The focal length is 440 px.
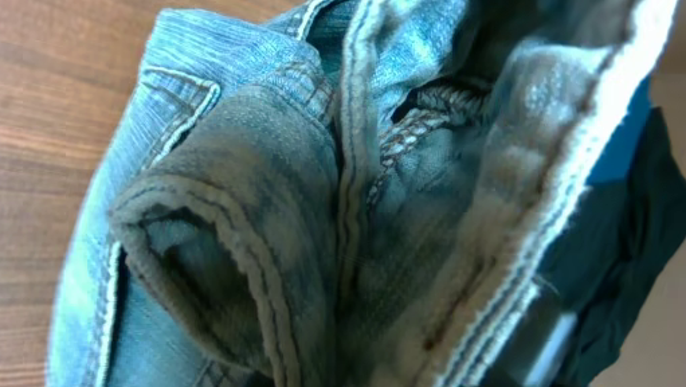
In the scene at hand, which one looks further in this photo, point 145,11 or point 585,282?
point 585,282

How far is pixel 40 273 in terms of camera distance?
243 millimetres

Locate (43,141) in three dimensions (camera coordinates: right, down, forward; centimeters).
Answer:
(-16.8, -2.9, 23.6)

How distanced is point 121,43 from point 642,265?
82.0 centimetres

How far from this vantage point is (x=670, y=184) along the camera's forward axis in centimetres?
72.6

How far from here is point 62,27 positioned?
0.235m

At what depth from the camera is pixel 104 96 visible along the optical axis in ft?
0.830

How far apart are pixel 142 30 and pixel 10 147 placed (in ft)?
0.332

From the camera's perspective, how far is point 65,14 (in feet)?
0.771

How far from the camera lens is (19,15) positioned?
0.222 meters

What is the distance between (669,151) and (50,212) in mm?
848

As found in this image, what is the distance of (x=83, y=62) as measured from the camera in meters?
0.244

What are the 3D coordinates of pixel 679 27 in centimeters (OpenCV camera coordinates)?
(53.3, -26.3, 70.8)

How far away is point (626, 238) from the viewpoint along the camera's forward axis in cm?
71.7

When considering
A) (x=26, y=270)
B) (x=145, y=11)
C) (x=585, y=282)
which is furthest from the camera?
(x=585, y=282)

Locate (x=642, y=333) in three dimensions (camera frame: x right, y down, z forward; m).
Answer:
(0.544, 0.255, 0.805)

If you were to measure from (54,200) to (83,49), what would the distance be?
0.089m

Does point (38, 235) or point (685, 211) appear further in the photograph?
point (685, 211)

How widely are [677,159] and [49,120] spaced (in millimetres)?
984

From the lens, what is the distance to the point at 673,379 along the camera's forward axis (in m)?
0.771

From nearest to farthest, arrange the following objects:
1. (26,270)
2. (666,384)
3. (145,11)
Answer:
(26,270)
(145,11)
(666,384)

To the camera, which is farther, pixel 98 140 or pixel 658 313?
pixel 658 313

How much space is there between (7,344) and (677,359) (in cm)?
95.9
